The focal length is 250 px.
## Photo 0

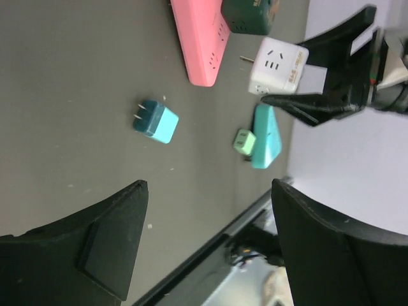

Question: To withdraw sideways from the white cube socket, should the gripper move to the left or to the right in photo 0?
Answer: left

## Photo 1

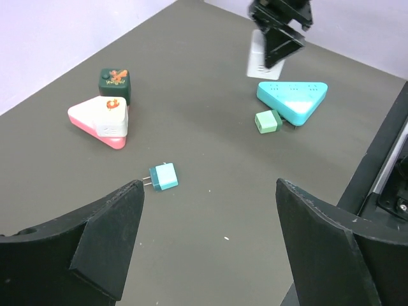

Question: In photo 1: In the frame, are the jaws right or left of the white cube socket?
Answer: right

